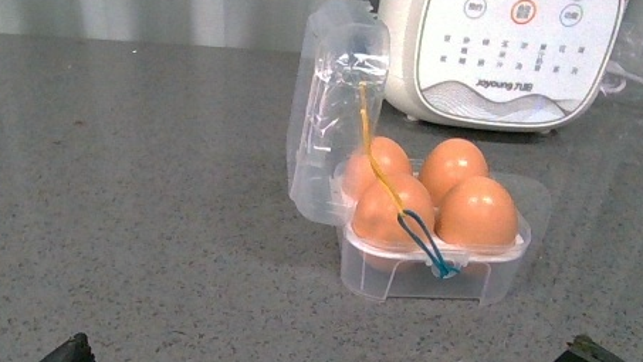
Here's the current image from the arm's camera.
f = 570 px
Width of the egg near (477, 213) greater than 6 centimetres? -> no
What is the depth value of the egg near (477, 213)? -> 28.6 centimetres
